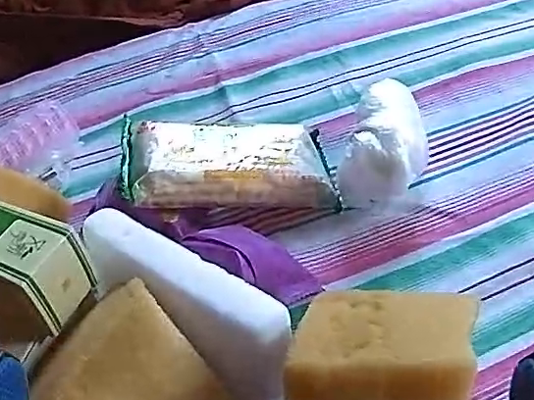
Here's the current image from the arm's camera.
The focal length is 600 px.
Suppose a caption reads 'the white bar appears on the right side of the sponge'. Is the caption correct?
no
With x set to the white wad's center column, would img[:, :x] contain the white bar's center?
yes
Would the sponge have a bigger row number than the white bar in an image array where row 0 is the top?
yes
If the camera had to face the white wad squarely, which way would it rotate, left or right?
right
